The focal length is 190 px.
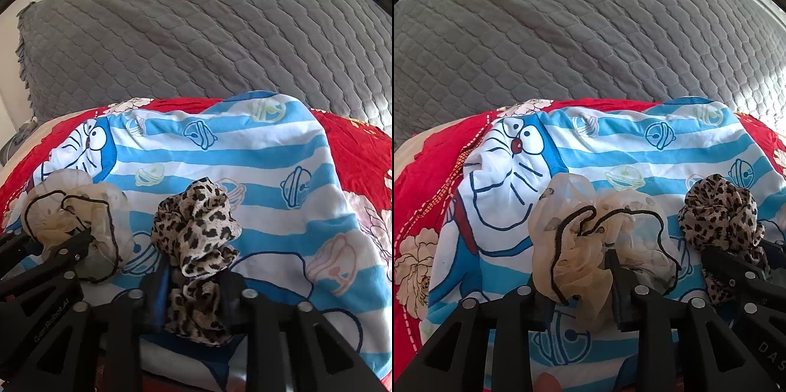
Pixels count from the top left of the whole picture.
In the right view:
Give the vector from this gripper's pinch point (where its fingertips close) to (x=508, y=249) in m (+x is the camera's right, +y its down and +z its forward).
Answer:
(-0.061, 0.000, 0.005)

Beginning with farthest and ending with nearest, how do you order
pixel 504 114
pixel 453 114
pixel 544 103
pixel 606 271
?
pixel 453 114 → pixel 544 103 → pixel 504 114 → pixel 606 271

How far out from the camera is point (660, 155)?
0.198 metres

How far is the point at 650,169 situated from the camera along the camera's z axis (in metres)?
0.186

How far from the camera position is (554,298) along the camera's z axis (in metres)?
0.075

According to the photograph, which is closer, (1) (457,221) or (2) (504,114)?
(1) (457,221)

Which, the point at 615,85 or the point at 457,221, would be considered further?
the point at 615,85

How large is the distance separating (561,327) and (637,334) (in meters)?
0.046

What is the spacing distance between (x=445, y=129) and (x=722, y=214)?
43.5cm

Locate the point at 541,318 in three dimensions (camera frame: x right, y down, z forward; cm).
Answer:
(-2.0, 5.1, 6.4)

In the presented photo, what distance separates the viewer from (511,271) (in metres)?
0.119

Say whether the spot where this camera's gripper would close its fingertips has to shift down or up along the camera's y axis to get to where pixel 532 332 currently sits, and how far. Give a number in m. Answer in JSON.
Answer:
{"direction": "down", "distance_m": 0.040}

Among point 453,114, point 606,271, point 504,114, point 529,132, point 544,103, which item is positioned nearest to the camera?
point 606,271

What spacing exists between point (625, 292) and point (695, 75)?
0.512 m

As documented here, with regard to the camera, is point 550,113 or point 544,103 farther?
point 544,103

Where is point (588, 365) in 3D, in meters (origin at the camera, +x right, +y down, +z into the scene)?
(0.000, 0.094, 0.072)

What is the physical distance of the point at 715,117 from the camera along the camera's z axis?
17.4 centimetres

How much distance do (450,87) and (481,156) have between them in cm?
38.6

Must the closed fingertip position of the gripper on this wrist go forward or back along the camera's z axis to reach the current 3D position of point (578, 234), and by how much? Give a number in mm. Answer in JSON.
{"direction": "back", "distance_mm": 36}

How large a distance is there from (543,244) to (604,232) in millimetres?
32

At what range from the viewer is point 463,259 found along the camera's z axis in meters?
0.097

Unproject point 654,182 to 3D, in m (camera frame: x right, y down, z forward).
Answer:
(0.062, -0.013, 0.173)

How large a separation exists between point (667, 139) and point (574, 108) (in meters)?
0.110

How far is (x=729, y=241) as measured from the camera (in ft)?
0.331

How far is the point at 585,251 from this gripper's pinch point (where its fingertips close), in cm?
4.5

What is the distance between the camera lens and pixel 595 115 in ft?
0.632

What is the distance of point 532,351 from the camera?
0.075 metres
